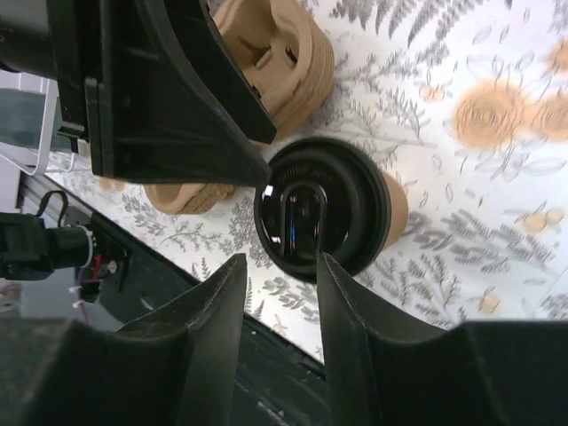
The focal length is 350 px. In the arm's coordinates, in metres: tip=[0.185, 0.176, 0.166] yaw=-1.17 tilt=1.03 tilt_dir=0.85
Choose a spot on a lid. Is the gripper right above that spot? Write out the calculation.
Lid: pixel (324, 209)
Going straight down, the gripper lands at: (392, 244)
Offset right in the picture ≈ -0.004 m
Offset up in the picture ≈ 0.024 m
Picture right, in the arm's axes = (cos(yaw), sin(yaw)) = (cos(-1.17), sin(-1.17)) = (0.390, -0.921)
Picture up, in the arm's axes = (-sin(yaw), cos(yaw)) = (0.921, 0.390)
Move = offset right · picture right + offset up · picture up = -0.004 · (0.390, -0.921) + 0.024 · (0.921, 0.390) = (0.021, 0.013) m
Target = tip + move = (0.185, 0.176) + (0.021, 0.013) = (0.206, 0.189) m
Length of the move = √(0.021² + 0.013²) = 0.025 m
Lined up (within 0.02 m)? 0.025 ≥ 0.02, so no
